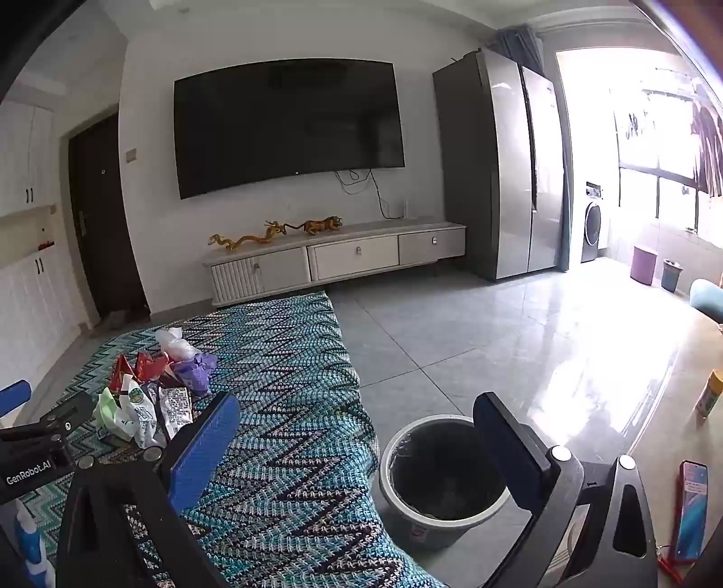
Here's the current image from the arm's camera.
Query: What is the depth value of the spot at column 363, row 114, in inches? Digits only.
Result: 62.6
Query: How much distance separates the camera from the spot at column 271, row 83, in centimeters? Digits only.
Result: 129.6
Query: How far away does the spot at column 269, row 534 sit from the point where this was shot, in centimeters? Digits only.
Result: 16.8
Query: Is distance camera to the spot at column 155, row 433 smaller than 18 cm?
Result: no
